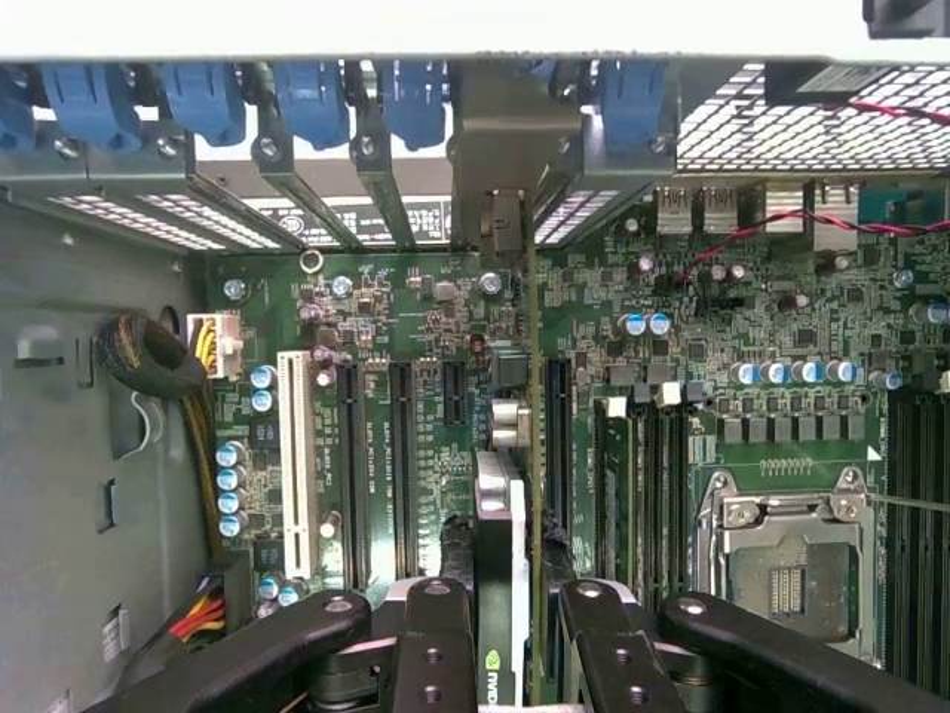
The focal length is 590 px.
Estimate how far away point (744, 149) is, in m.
0.175
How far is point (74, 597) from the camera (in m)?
0.155
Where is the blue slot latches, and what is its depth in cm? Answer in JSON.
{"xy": [312, 95], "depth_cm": 10.7}
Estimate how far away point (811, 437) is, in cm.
23.3
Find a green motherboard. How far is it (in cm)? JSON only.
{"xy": [713, 314], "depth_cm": 23.6}
